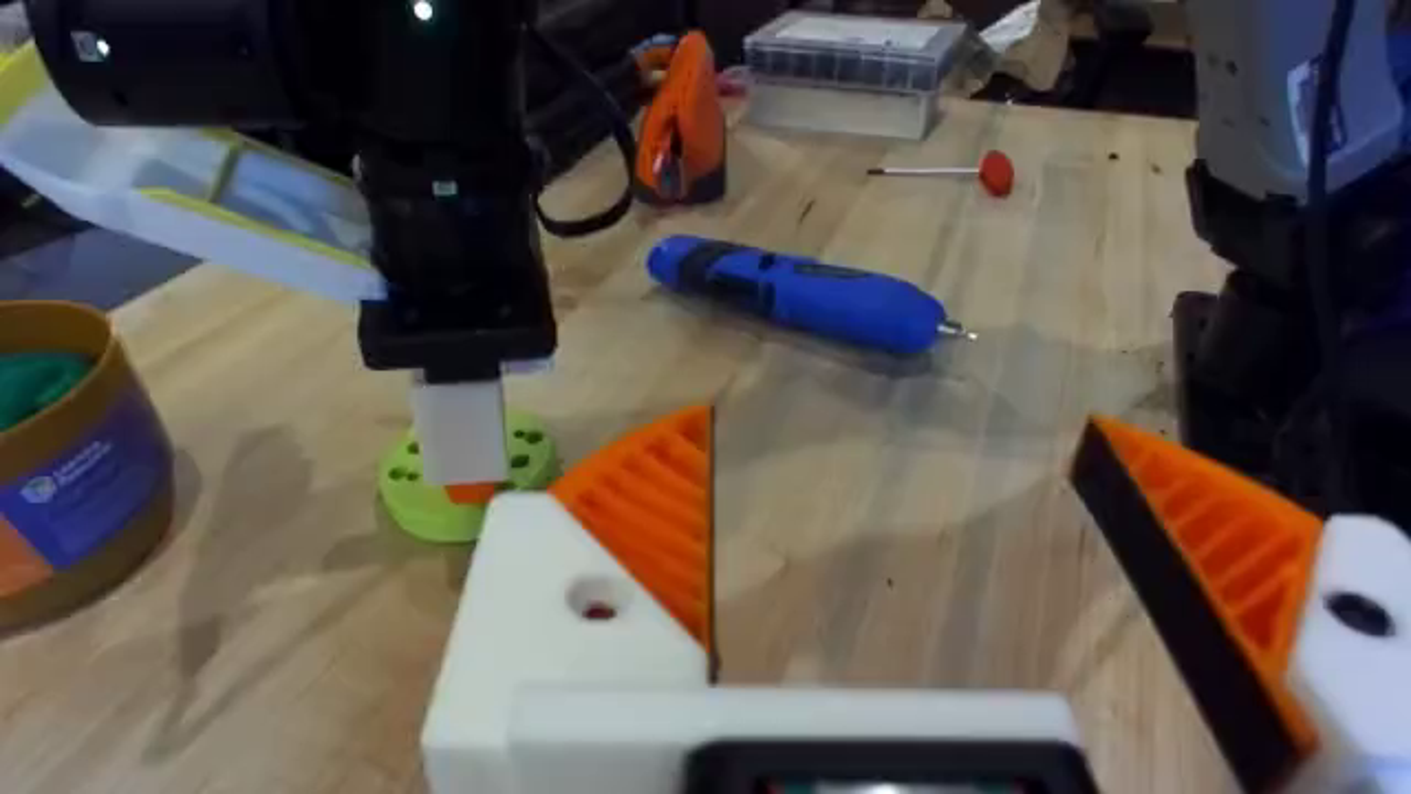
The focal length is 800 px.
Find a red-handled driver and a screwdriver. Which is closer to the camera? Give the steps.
Red-handled driver: at (949, 168), depth ≈ 73.2 cm
Screwdriver: at (794, 292), depth ≈ 50.3 cm
Compare the depths: 50.3 < 73.2
Closer: screwdriver
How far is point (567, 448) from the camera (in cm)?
44.1
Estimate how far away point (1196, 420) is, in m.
0.425
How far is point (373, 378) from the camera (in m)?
0.500
